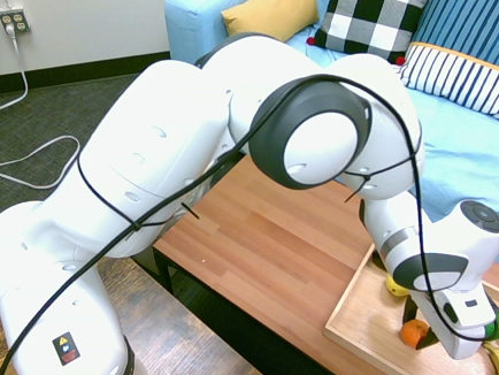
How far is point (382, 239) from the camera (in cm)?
71.0
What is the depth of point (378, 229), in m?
0.720
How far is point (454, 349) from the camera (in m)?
0.748
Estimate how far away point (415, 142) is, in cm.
49.6
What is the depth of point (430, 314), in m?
0.808
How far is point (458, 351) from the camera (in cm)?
73.6
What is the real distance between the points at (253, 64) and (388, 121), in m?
0.152
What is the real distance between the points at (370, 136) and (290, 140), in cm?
13.5
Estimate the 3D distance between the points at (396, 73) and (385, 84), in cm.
2.4
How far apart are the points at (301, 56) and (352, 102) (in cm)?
7.2
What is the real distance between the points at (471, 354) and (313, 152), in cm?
58.1
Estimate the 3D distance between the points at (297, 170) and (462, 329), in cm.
51.6
